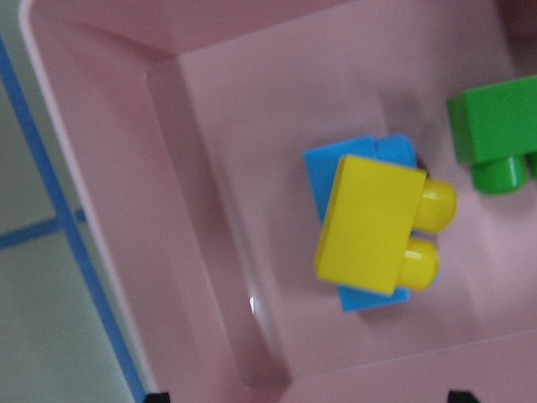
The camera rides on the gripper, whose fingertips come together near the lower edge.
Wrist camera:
shift to point the gripper at the green block near [508, 126] (centimetres)	11.0 right and 10.6 up
the blue block near [395, 150] depth along approach from the jaw tips (centimetres)	10.7
wrist-cam TCP alignment to the blue block near [395, 150] (centimetres)	5.6 right and 9.5 up
hand lateral shift for the yellow block near [380, 200] (centimetres)	4.1 right
remaining stroke from fingertips to the yellow block near [380, 200] (centimetres)	7.5
the green block near [508, 126] depth estimate (centimetres)	23.7
